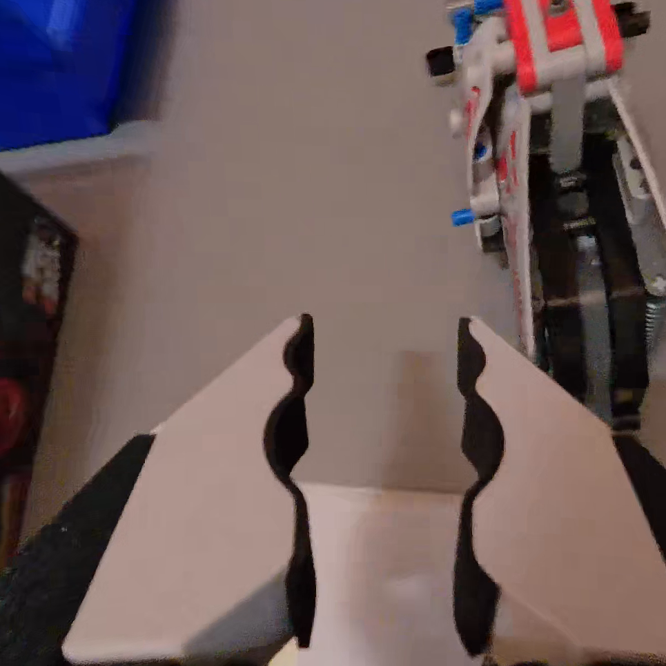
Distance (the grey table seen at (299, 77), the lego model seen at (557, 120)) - 18.7 cm
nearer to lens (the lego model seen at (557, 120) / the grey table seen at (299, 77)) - the lego model
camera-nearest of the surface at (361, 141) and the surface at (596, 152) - the surface at (596, 152)
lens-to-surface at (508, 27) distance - 14.3 cm
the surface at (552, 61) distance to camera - 12.8 cm
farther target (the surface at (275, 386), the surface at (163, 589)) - the surface at (275, 386)
